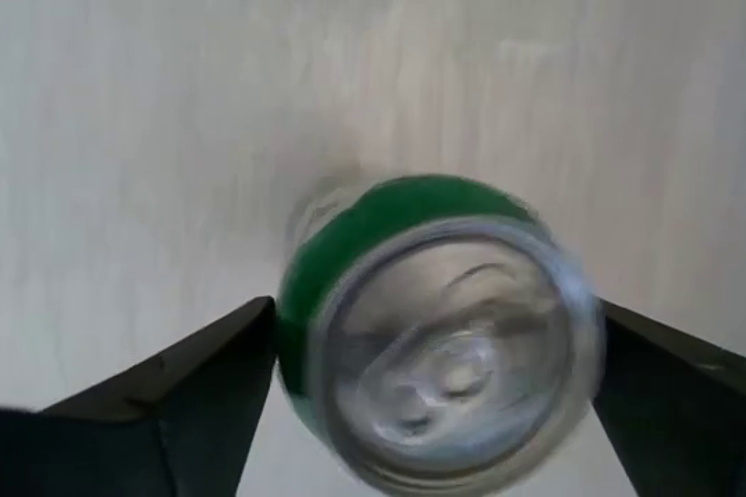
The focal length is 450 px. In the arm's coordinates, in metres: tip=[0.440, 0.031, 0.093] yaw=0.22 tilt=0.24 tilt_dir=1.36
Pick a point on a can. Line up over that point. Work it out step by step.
Can: at (440, 330)
Going straight down, the gripper lands at: (424, 320)
Error right in the picture ≈ -0.004 m
Error up in the picture ≈ 0.009 m, after correcting for the viewing angle (in raw pixels, the point is below the landing spot)
Picture right, in the arm's axes = (cos(yaw), sin(yaw)) = (cos(0.22), sin(0.22)) = (0.976, 0.218)
Picture up, in the arm's axes = (-sin(yaw), cos(yaw)) = (-0.218, 0.976)
Move = error right × picture right + error up × picture up = -0.004 × (0.976, 0.218) + 0.009 × (-0.218, 0.976) = (-0.006, 0.008) m
New position = tip + move = (0.440, 0.031) + (-0.006, 0.008) = (0.434, 0.039) m
Distance to move = √((-0.006)² + 0.008²) = 0.010 m
Lined up to begin with (within 0.02 m)? 0.010 < 0.02, so yes
